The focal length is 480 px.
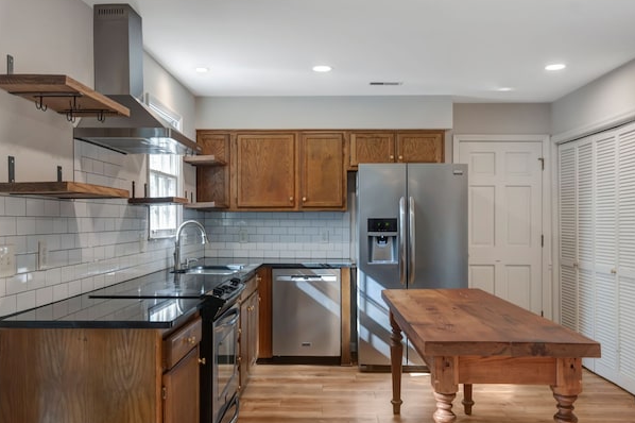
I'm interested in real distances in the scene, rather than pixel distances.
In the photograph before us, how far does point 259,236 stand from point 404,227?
1.56m

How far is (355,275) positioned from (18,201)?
2.94 meters

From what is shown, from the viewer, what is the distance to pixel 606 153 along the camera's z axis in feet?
13.1

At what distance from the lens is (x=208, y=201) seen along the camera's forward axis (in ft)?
15.2

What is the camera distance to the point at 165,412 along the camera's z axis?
1.87m

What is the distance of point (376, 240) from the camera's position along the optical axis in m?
4.25

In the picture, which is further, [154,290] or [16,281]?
[154,290]

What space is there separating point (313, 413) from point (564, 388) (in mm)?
1795

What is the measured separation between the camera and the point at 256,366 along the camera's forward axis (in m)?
4.33

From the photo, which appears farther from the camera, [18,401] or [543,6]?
[543,6]

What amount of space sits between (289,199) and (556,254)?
2.76 meters

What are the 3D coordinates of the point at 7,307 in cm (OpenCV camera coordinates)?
(-124, 39, 192)

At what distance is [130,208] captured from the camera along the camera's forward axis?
10.1 ft

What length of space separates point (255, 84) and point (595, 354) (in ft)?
10.9

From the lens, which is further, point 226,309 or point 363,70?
point 363,70

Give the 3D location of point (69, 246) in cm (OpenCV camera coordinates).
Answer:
(-123, 17, 238)

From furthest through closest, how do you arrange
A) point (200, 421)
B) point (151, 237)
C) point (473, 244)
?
point (473, 244) > point (151, 237) > point (200, 421)

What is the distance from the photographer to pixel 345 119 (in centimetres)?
466

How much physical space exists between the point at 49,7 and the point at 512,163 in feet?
14.2

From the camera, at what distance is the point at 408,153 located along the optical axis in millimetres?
4628

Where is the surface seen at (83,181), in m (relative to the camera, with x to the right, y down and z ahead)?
(-1.24, -0.16, 2.54)

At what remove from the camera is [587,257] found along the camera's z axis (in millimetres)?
4285

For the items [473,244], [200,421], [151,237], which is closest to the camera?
[200,421]
